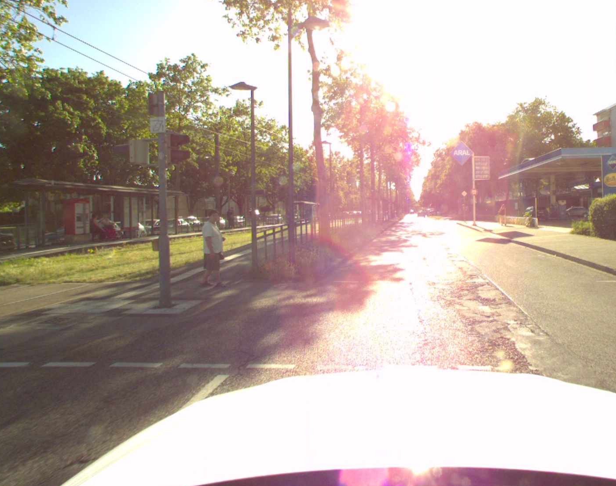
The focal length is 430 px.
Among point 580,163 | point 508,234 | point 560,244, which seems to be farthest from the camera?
point 580,163

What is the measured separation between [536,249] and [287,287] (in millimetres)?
10216

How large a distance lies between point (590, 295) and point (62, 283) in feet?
35.5

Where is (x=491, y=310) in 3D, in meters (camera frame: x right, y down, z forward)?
(2.74, 1.01, 6.01)

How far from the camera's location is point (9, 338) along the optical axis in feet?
20.5

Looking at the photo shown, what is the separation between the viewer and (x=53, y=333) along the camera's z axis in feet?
21.0

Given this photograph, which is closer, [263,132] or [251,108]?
[251,108]

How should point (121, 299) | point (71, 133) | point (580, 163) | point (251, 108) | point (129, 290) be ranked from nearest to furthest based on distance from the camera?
point (121, 299) < point (129, 290) < point (251, 108) < point (580, 163) < point (71, 133)

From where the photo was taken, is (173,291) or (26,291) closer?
(173,291)

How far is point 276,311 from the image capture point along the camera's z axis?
266 inches

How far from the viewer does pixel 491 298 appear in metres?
6.90

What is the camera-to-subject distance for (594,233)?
16.8 m

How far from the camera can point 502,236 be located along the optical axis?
21900mm

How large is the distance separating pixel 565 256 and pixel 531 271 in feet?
10.7

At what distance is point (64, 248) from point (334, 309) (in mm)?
14130

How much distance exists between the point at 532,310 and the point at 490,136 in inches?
2380

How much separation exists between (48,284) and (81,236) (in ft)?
39.1

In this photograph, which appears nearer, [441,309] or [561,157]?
[441,309]

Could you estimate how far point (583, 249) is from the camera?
480 inches

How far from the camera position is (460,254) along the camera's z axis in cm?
1399

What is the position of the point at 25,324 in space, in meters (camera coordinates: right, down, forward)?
(-3.63, 1.04, 6.89)

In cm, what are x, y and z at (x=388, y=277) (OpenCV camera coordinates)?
(190, 77, 969)

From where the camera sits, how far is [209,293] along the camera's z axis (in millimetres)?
8523
